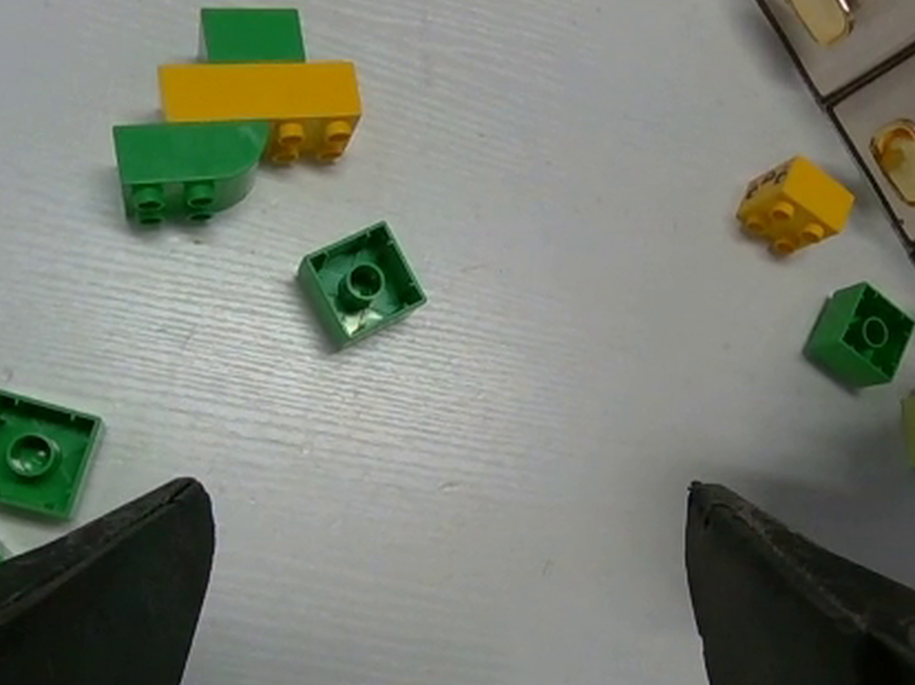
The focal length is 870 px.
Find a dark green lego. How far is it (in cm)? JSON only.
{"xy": [34, 449], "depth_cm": 26.6}
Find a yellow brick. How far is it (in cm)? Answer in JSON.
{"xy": [308, 102], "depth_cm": 28.5}
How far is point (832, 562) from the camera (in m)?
0.10
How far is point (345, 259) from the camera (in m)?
0.31
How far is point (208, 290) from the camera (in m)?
0.30
